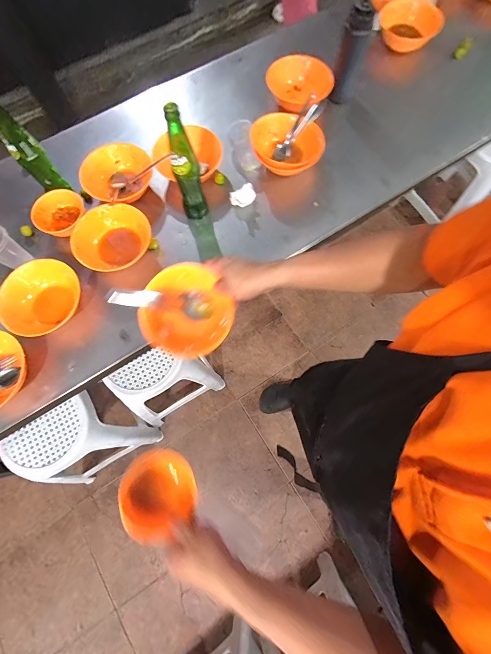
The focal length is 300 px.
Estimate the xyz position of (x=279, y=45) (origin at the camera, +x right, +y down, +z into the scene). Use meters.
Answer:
(0.095, -0.793, 0.841)

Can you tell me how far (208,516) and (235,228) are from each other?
1.138 meters

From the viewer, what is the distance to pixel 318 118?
2.290 feet

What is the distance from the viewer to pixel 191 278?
537 mm

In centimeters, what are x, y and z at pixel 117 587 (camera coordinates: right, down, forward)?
(-51.3, 104.1, 119.2)

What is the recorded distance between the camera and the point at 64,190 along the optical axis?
655 mm

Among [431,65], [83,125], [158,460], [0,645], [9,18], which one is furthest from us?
[9,18]

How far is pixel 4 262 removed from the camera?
23.73 inches

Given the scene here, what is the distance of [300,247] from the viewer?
2.164 feet

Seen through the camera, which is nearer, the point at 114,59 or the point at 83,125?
the point at 83,125

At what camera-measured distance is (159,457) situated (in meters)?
0.463

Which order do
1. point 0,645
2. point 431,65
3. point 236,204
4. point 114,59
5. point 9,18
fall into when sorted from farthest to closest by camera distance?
point 114,59
point 9,18
point 0,645
point 431,65
point 236,204

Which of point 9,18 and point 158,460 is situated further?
point 9,18

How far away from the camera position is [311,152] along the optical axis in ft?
2.213

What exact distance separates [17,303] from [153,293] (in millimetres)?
286

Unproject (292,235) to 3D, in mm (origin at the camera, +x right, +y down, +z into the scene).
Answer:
(104, -203, 663)

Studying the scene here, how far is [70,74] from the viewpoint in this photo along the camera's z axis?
1864 mm

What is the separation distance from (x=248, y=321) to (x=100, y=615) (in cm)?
132.5

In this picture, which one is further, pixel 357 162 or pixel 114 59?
pixel 114 59

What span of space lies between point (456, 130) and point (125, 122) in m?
1.254

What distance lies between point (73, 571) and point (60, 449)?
71.0 centimetres

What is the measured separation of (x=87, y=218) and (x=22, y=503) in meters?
1.308

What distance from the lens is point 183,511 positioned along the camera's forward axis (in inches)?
17.20
